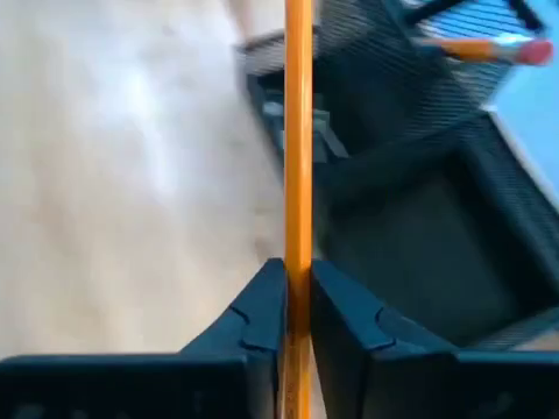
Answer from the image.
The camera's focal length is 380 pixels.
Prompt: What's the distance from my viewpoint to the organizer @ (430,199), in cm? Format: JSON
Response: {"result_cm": 23.3}

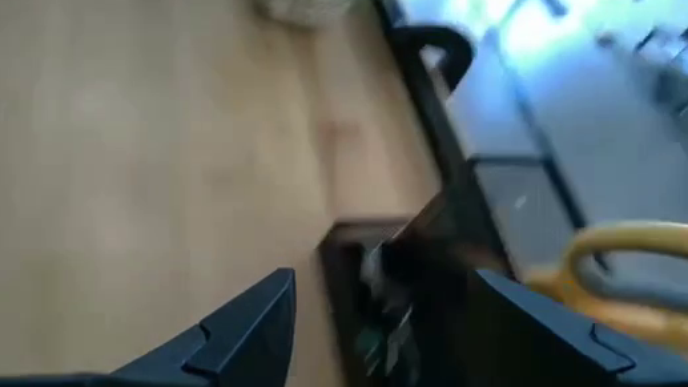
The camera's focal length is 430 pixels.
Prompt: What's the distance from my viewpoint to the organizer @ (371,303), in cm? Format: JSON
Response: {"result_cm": 24.0}

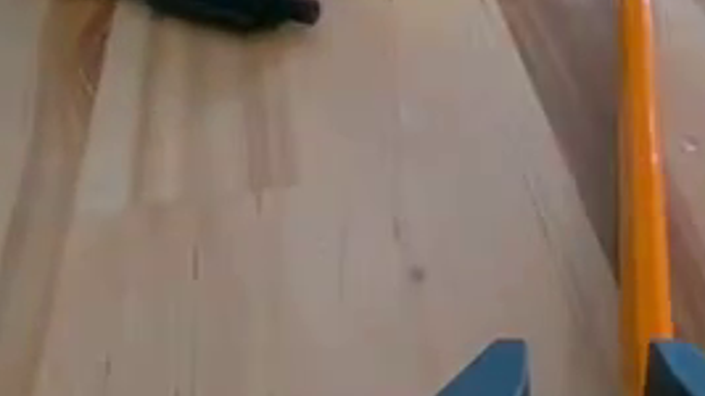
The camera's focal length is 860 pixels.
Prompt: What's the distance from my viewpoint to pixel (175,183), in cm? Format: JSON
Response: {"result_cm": 14.5}

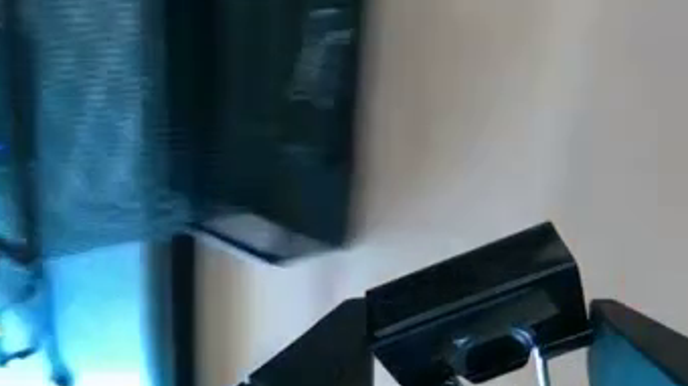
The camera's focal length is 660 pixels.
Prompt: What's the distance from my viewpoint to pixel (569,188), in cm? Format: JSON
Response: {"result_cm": 19.3}

